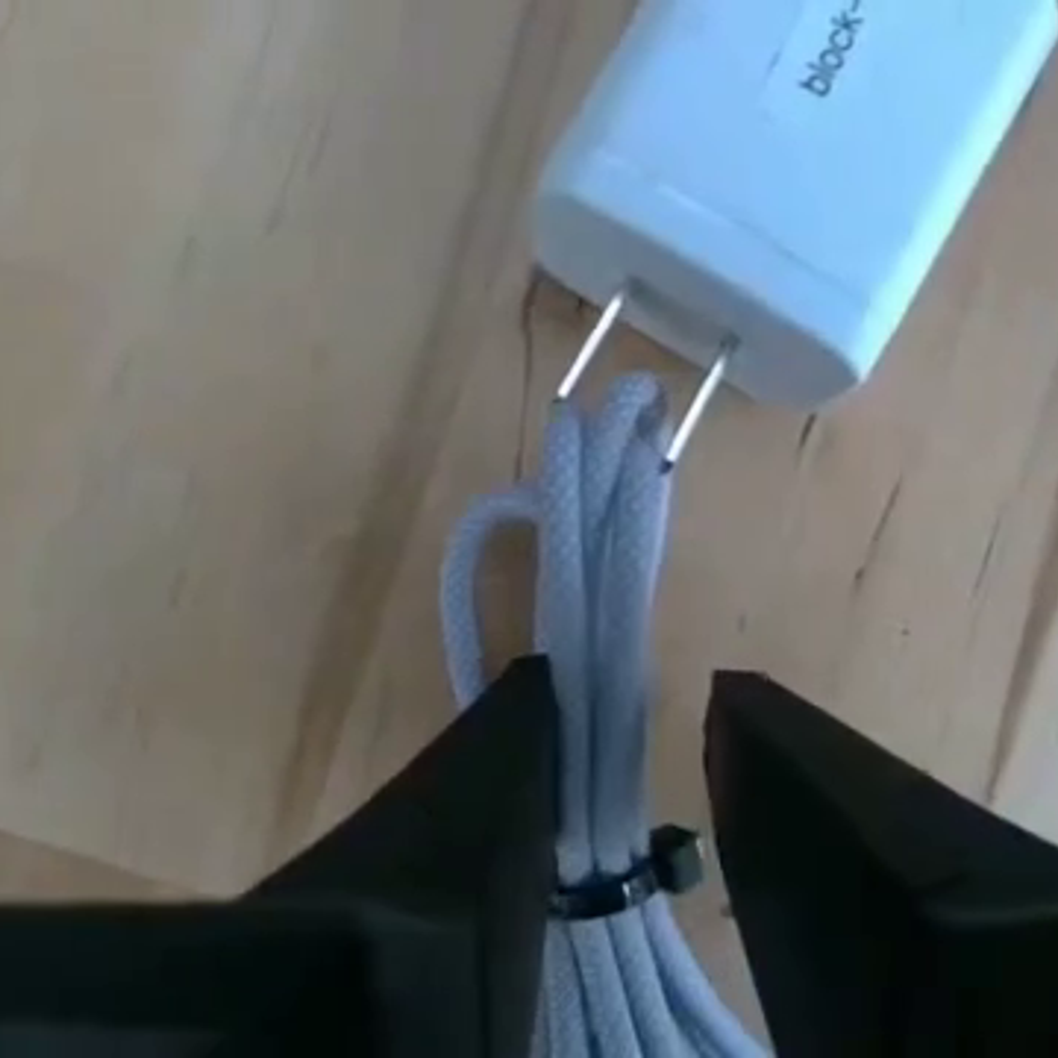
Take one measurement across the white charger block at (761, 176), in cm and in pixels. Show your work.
Actual span ≈ 3.7 cm
Endpoints: (597, 84), (928, 270)
Span in pixels = √((928 - 597)² + (270 - 84)²) = 380 px
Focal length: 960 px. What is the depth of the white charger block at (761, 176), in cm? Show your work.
Distance from the camera = focal length × actual span / span in pixels = 960 × 3.7 / 380 = 9.3 cm
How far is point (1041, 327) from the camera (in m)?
0.119
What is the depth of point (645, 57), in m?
0.092
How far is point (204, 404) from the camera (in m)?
0.114
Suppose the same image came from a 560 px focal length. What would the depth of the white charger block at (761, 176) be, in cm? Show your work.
Distance from the camera = focal length × actual span / span in pixels = 560 × 3.7 / 380 = 5.5 cm
